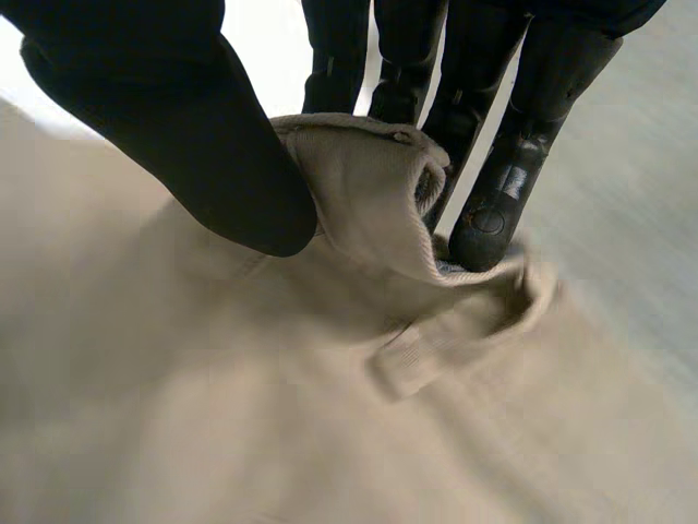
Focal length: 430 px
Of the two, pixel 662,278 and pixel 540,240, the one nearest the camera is pixel 662,278.
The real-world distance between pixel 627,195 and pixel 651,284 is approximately 11.7 cm.
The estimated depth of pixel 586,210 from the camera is 57.6 cm.
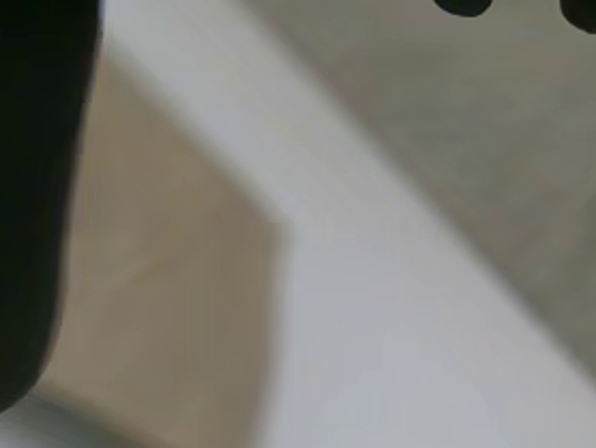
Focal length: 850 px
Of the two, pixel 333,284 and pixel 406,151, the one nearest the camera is pixel 333,284.
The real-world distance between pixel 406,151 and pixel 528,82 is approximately 13.9 cm.
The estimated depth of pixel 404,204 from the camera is 76.9 cm.
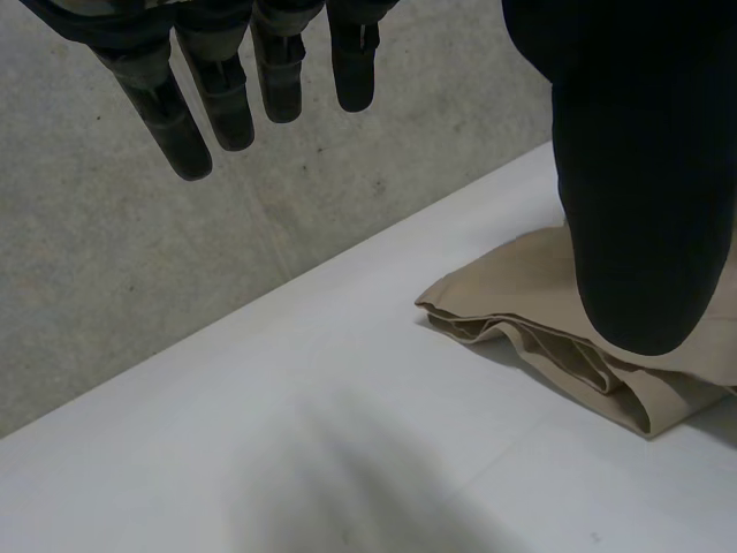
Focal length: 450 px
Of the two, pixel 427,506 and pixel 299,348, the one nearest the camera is pixel 427,506.
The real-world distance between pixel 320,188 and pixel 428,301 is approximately 34.3 cm.
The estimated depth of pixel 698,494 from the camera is 24.5 cm.
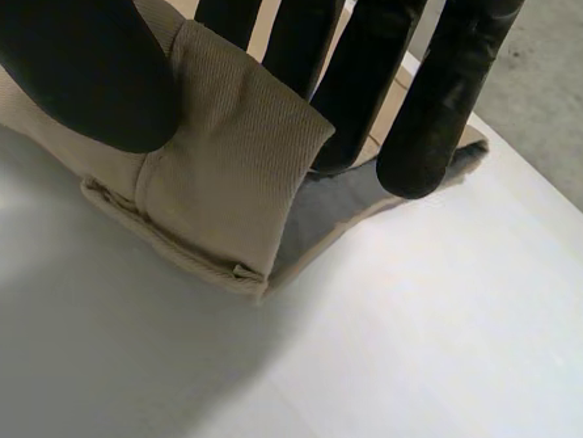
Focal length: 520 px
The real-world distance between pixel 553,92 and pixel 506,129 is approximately 6.2 cm.
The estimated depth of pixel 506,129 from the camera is 61.5 cm.
